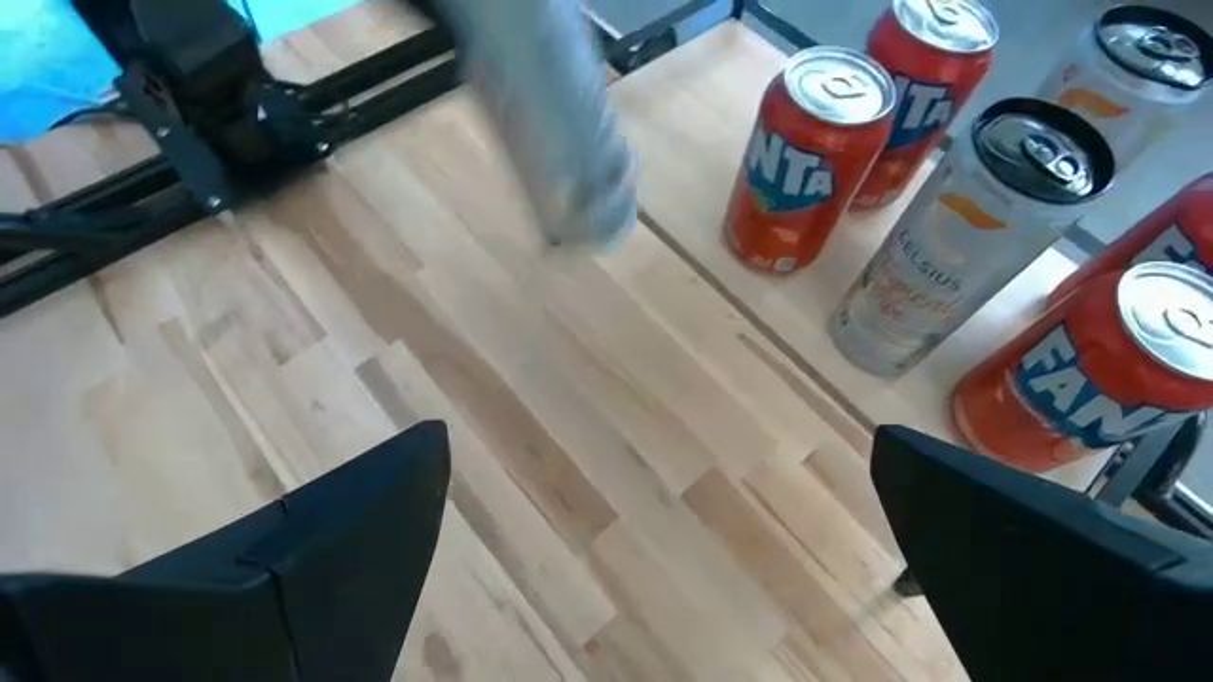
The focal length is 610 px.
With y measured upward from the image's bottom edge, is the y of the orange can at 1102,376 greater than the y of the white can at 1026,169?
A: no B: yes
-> A
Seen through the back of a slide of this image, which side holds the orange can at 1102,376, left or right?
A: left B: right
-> A
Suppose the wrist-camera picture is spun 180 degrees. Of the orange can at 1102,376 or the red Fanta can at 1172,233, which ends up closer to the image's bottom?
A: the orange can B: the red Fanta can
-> B
